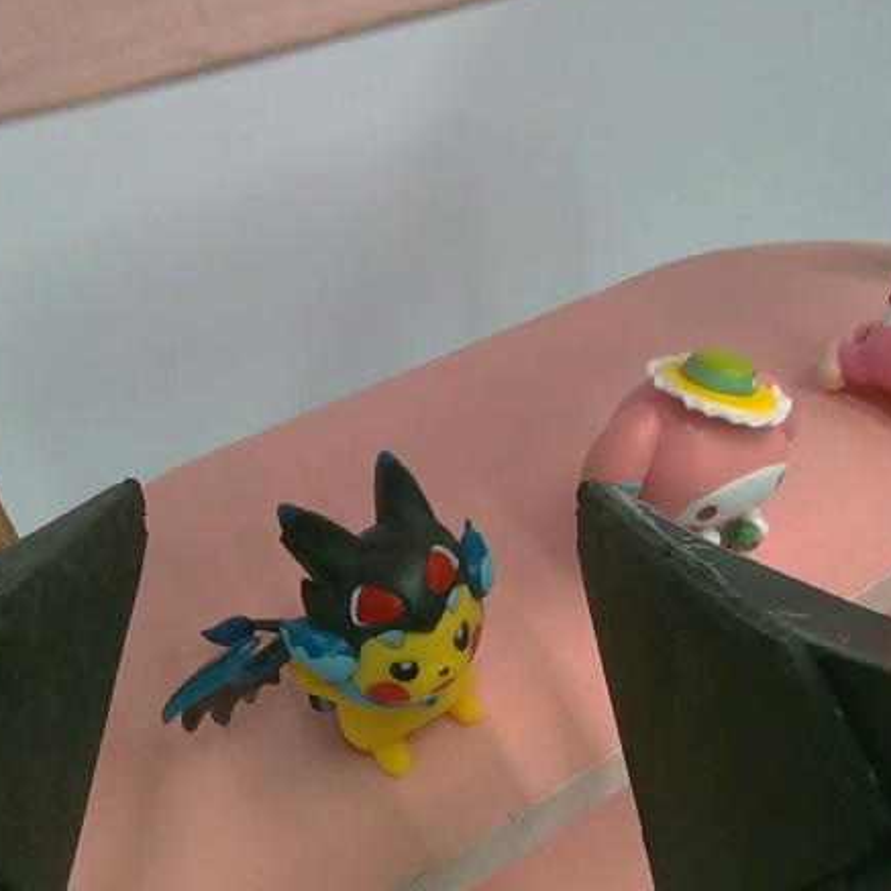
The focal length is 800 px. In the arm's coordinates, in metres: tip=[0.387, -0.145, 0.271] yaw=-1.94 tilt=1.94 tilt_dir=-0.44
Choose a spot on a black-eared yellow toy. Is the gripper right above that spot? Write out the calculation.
Black-eared yellow toy: at (382, 626)
Where the gripper would land: (368, 547)
Offset right in the image ~ 0.000 m
Offset up in the image ~ -0.012 m
Image right, in the arm's axes = (cos(yaw), sin(yaw)) = (cos(-1.94), sin(-1.94)) = (-0.361, -0.933)
Image up, in the arm's axes = (-sin(yaw), cos(yaw)) = (0.933, -0.361)
Move = offset right * image right + offset up * image up = 0.000 * (-0.361, -0.933) + (-0.012) * (0.933, -0.361) = (-0.011, 0.004) m
New position = tip + move = (0.387, -0.145) + (-0.011, 0.004) = (0.376, -0.141) m
Length of the move = sqrt((-0.011)**2 + 0.004**2) = 0.012 m
Lined up (within 0.02 m)? 0.012 < 0.02, so yes
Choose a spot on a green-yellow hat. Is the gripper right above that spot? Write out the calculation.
Green-yellow hat: at (720, 376)
Where the gripper would land: (368, 547)
Offset right in the image ~ 0.081 m
Offset up in the image ~ 0.040 m
Image right, in the arm's axes = (cos(yaw), sin(yaw)) = (cos(-1.94), sin(-1.94)) = (-0.361, -0.933)
Image up, in the arm's axes = (-sin(yaw), cos(yaw)) = (0.933, -0.361)
Move = offset right * image right + offset up * image up = 0.081 * (-0.361, -0.933) + 0.040 * (0.933, -0.361) = (0.008, -0.090) m
New position = tip + move = (0.387, -0.145) + (0.008, -0.090) = (0.395, -0.235) m
Length of the move = sqrt(0.008**2 + (-0.090)**2) = 0.090 m
Lined up (within 0.02 m)? 0.090 >= 0.02, so no
